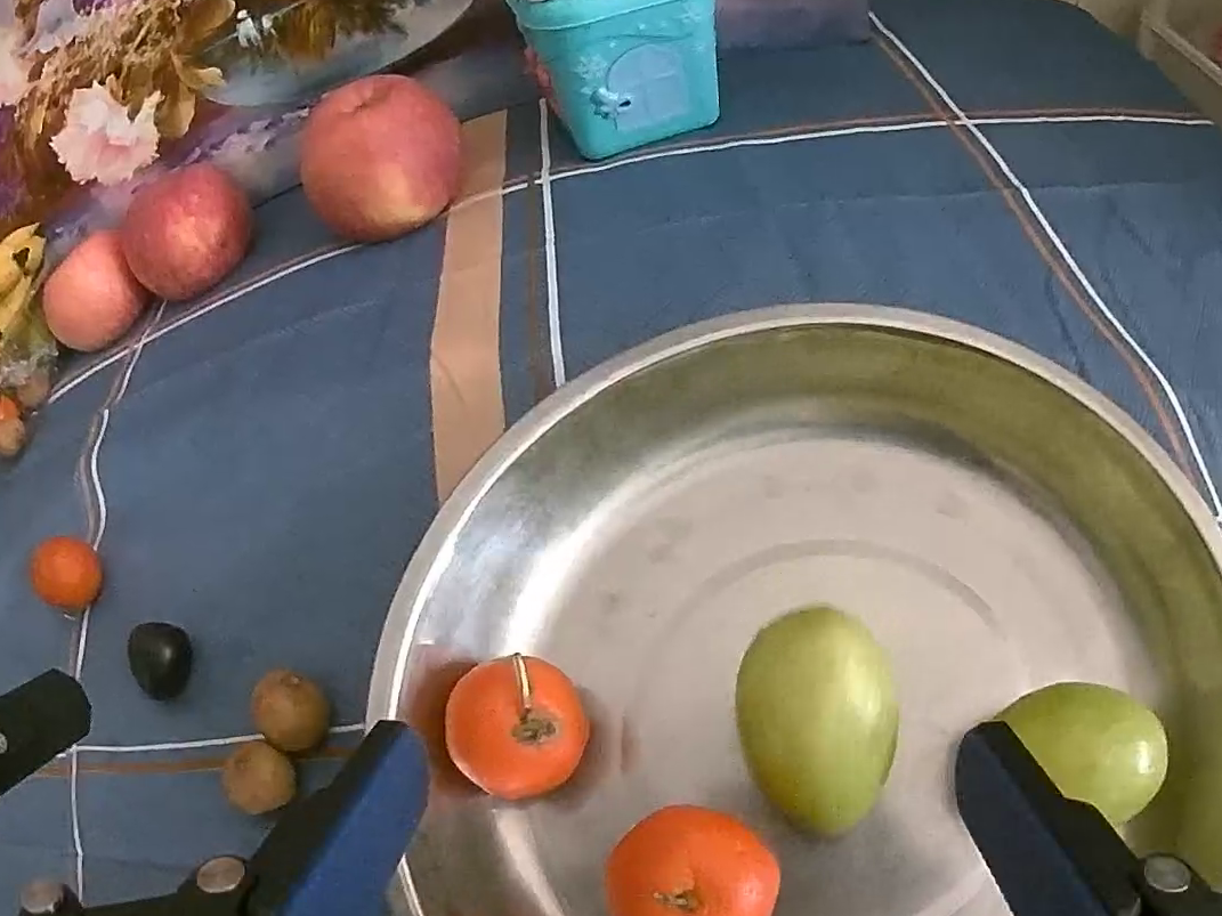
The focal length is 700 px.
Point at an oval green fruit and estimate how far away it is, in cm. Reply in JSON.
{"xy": [814, 687], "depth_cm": 15.1}
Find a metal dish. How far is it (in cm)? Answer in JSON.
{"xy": [921, 476], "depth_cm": 20.3}
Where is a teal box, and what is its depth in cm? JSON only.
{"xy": [623, 48], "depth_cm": 23.9}
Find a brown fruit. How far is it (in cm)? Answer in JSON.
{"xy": [288, 702], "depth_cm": 17.9}
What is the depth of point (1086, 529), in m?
0.183
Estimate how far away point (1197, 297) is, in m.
0.223
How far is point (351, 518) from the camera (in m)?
0.221
